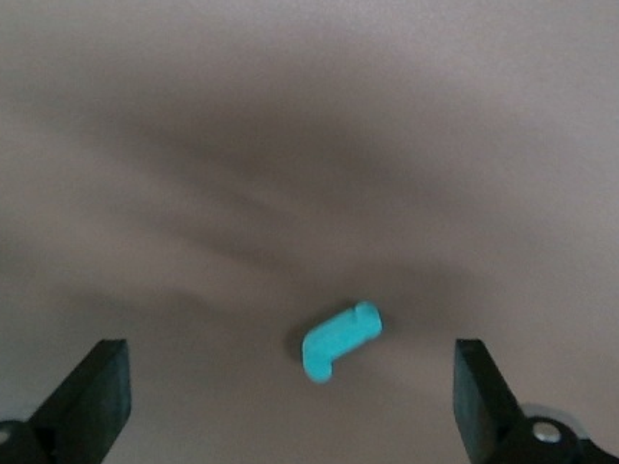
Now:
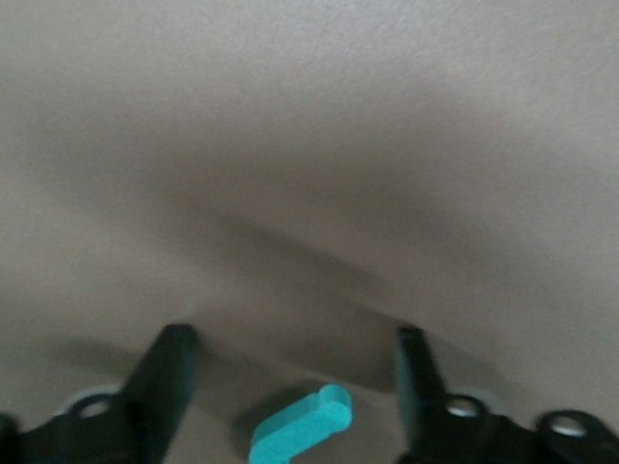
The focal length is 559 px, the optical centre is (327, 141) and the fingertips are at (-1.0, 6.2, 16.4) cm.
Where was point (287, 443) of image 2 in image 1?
[332, 345]
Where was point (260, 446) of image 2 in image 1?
[311, 347]
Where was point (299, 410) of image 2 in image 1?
[340, 320]
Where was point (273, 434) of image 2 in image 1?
[320, 338]
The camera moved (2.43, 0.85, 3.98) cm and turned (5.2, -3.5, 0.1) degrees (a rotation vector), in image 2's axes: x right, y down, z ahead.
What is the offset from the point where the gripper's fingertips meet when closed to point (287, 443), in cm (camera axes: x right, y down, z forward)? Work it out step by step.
In image 1: (332, 345)
Lens distortion: small
Corrected for the turn = (332, 345) rotated by (-5.2, 3.5, -0.1) degrees = (368, 405)
Disparity in x = 368 − 287 = 81 px
Pixels from centre = 368 − 327 = 41 px
Depth = (focal length × move right − pixels from centre × move ahead) ÷ disparity = (559 × 2.43 − 41 × 3.98) ÷ 81 = (1358.37 − 163.18) ÷ 81 = 1195.19 ÷ 81 = 14.8 cm
Right of the camera = (x − centre x) × depth ÷ focal length = (287 − 327) × 14.8 ÷ 559 = -1.1 cm
Down from the camera = (y − centre y) × depth ÷ focal length = (443 − 141) × 14.8 ÷ 559 = 8.0 cm
From the fingertips = (right, down, depth) − fingertips = (-1.1, 8.0, 14.8) − (-1.0, 6.2, 16.4) = (-0.1, 1.8, -1.6) cm
Between the fingers? maybe
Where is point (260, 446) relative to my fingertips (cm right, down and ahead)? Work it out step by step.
In image 1: (311, 347)
Lens distortion: small
Corrected for the turn = (311, 347) rotated by (-5.2, 3.5, -0.1) degrees = (346, 407)
Disparity in x = 346 − 260 = 86 px
Pixels from centre = 346 − 327 = 19 px
Depth = (focal length × move right − pixels from centre × move ahead) ÷ disparity = (559 × 2.43 − 19 × 3.98) ÷ 86 = (1358.37 − 75.62) ÷ 86 = 1282.75 ÷ 86 = 14.9 cm
Right of the camera = (x − centre x) × depth ÷ focal length = (260 − 327) × 14.9 ÷ 559 = -1.8 cm
Down from the camera = (y − centre y) × depth ÷ focal length = (446 − 141) × 14.9 ÷ 559 = 8.1 cm
From the fingertips = (right, down, depth) − fingertips = (-1.8, 8.1, 14.9) − (-1.0, 6.2, 16.4) = (-0.8, 1.9, -1.5) cm
Between the fingers? no
